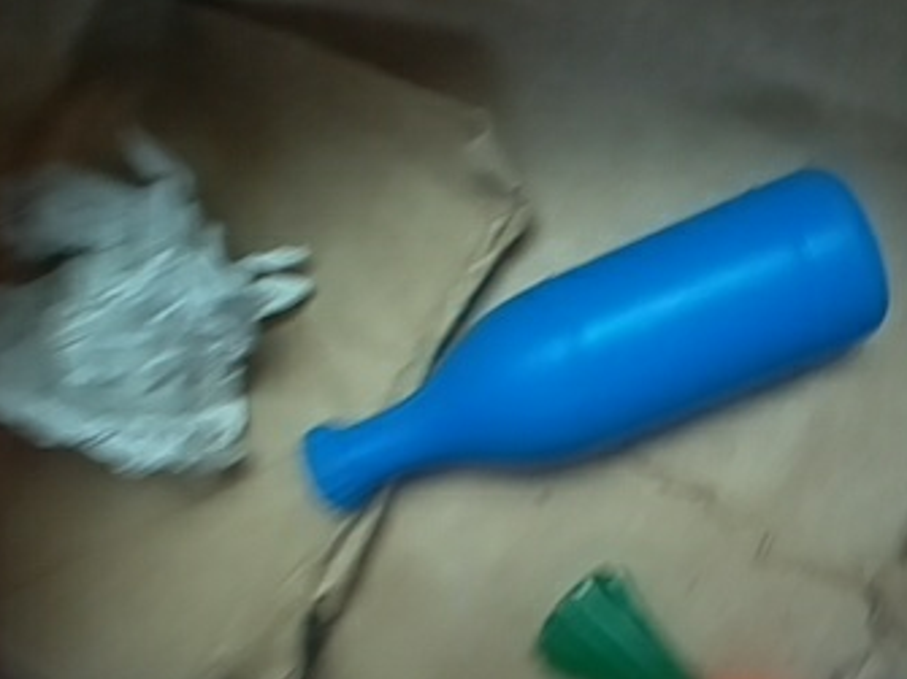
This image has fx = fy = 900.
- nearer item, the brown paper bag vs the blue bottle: the blue bottle
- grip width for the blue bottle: 0.033 metres
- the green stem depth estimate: 0.173 metres
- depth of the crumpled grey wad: 0.161 metres
